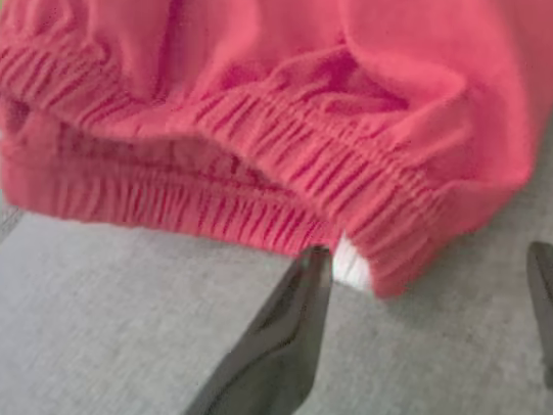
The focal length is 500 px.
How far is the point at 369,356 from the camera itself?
11.1 centimetres

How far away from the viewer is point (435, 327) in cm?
10.5

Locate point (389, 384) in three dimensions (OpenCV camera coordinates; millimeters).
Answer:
(24, 38, 104)

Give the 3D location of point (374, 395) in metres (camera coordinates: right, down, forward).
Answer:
(0.020, 0.040, 0.105)

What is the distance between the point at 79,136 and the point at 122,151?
11mm

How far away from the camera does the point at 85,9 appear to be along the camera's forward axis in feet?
0.485

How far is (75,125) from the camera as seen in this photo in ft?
0.471

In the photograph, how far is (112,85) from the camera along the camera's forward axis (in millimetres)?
146

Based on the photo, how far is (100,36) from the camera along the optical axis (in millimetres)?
146

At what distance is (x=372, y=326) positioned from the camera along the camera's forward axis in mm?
115

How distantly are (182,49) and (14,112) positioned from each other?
0.046m

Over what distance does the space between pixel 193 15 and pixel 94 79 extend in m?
0.030

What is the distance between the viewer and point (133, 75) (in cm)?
14.4

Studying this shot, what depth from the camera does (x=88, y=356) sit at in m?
0.177

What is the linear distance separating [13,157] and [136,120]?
3.7cm

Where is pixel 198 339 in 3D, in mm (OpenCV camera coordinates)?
(-20, 37, 149)
